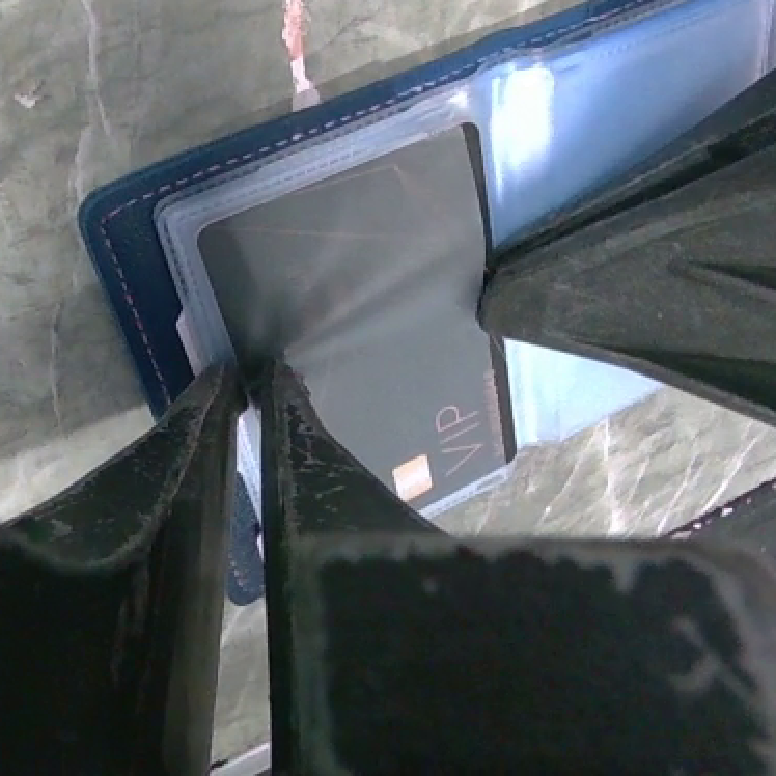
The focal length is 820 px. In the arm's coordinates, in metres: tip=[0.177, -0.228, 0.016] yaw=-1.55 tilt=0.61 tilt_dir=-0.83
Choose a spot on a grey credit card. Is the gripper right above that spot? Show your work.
Grey credit card: at (347, 279)
Where the gripper would land: (262, 355)
Offset right in the picture ≈ 0.014 m
Offset up in the picture ≈ 0.018 m
Picture right, in the arm's axes = (cos(yaw), sin(yaw)) = (cos(-1.55), sin(-1.55)) = (0.021, -1.000)
Picture up, in the arm's axes = (-sin(yaw), cos(yaw)) = (1.000, 0.021)
Move = offset right · picture right + offset up · picture up = 0.014 · (0.021, -1.000) + 0.018 · (1.000, 0.021) = (0.018, -0.014) m
Target = tip + move = (0.177, -0.228) + (0.018, -0.014) = (0.195, -0.242) m
Length of the move = √(0.018² + (-0.014)²) = 0.023 m
Lined up (within 0.02 m)? 0.023 ≥ 0.02, so no
